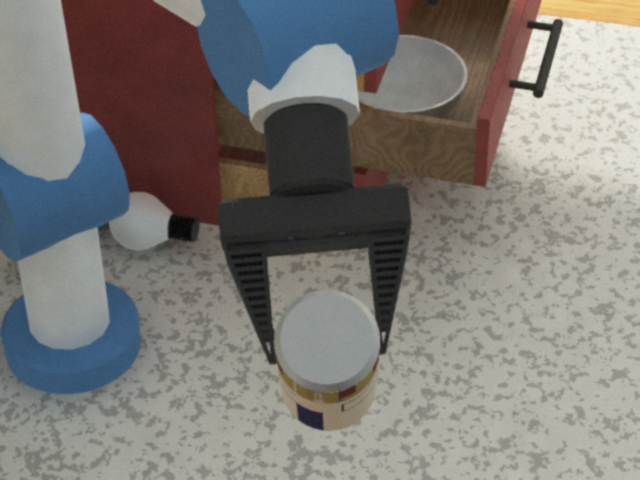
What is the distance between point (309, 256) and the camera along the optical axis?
1726mm

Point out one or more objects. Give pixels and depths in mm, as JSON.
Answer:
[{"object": "can", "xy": [327, 359], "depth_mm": 1068}]

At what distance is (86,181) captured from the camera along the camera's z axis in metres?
1.468

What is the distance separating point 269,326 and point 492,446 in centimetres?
46.6

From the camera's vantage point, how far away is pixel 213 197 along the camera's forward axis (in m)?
1.738

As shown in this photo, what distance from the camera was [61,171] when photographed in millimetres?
1454

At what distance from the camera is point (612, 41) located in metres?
1.990

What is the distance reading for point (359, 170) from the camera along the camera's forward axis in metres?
1.685

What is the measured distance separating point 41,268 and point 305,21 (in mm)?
464

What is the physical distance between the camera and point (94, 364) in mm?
1574

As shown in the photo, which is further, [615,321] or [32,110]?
[615,321]

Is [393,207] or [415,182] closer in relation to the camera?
[393,207]

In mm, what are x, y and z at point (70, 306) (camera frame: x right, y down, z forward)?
(-224, 60, 1551)

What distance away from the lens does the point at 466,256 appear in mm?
1724

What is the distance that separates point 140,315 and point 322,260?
191 millimetres

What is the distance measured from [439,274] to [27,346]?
40.9cm

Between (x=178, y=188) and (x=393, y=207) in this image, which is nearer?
(x=393, y=207)

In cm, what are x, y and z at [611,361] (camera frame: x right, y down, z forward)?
(27.2, 11.3, 161.4)
